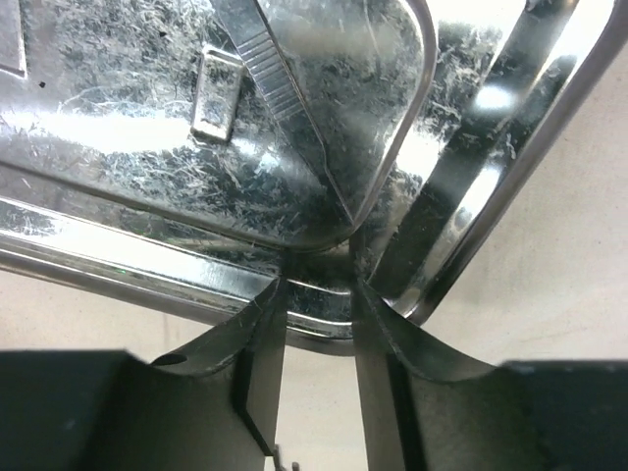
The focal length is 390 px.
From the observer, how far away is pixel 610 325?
15.9 cm

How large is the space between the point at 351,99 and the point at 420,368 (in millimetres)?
79

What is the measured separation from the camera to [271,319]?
0.10m

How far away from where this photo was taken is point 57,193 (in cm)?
13.2

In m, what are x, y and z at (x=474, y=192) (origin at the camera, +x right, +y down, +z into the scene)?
(0.049, -0.016, 0.125)

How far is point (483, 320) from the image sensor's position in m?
0.16

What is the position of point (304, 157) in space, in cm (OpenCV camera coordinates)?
(-0.5, -2.7, 12.2)

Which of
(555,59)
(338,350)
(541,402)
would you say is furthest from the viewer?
(338,350)

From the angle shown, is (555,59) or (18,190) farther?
(18,190)

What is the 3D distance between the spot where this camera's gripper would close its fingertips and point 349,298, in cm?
1.5

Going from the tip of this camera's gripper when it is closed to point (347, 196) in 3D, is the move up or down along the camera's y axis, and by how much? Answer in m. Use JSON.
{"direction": "up", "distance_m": 0.033}

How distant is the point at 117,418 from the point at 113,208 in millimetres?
118

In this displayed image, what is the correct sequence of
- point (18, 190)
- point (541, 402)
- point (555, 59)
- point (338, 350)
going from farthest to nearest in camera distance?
point (338, 350) → point (18, 190) → point (555, 59) → point (541, 402)

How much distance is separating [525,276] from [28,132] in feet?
0.58

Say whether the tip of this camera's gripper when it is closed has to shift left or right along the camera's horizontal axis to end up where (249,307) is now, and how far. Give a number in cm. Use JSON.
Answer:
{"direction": "left", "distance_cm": 1.9}

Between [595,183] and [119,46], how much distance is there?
15.0cm

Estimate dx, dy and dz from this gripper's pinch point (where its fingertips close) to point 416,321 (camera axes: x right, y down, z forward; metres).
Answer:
(0.039, 0.014, 0.005)

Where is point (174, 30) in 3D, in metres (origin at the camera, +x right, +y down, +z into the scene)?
(-0.040, -0.057, 0.103)

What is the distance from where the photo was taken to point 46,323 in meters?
0.17

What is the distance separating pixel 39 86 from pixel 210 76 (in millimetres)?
51

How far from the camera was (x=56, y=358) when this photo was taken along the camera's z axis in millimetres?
34

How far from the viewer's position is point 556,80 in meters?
0.11

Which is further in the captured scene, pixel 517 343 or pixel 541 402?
pixel 517 343

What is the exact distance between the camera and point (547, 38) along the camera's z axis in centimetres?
10.0

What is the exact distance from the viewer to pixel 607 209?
0.425 ft

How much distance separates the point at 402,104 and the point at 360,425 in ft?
0.54

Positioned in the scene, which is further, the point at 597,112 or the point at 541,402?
the point at 597,112
